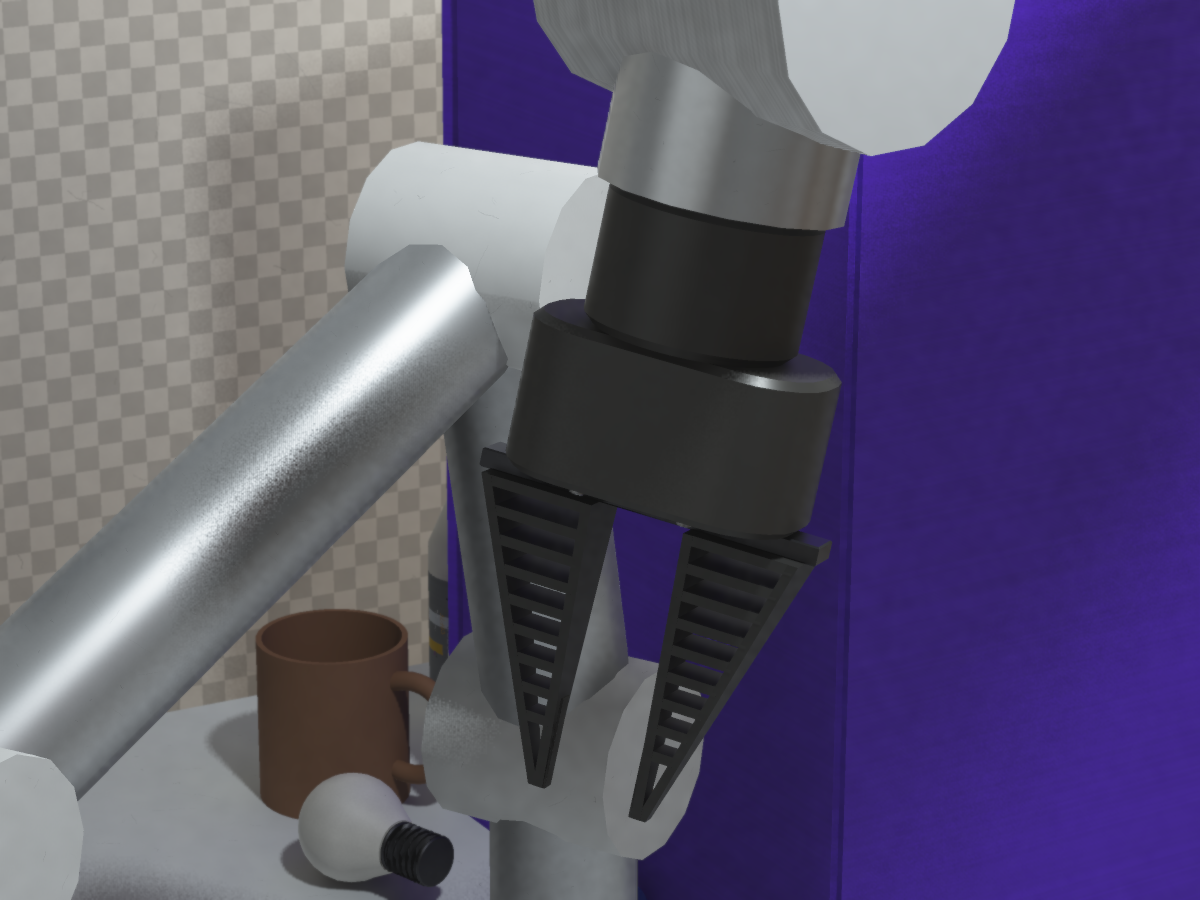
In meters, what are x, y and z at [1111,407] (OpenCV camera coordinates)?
(0.217, -0.018, 1.397)

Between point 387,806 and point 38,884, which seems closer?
point 38,884

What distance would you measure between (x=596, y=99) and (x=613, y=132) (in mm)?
521

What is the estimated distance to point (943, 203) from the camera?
1319 millimetres

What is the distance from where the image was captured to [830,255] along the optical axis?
1.316 metres

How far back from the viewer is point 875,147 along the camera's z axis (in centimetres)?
90.6

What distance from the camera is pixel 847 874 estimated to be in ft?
4.562

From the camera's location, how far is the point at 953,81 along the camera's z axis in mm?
921

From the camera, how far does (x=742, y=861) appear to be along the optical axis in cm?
145.0

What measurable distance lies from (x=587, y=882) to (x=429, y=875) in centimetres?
30.3

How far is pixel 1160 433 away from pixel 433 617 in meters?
0.488

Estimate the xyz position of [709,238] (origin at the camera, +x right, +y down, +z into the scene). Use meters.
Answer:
(0.031, -0.059, 0.921)

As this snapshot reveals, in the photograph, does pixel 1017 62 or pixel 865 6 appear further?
pixel 1017 62

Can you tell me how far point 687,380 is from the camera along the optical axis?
93.3 cm

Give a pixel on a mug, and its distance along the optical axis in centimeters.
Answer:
[333,703], 164.4 centimeters

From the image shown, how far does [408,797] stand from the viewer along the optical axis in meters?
1.694

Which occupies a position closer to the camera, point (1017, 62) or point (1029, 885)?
point (1017, 62)

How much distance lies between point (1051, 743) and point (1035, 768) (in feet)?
0.042
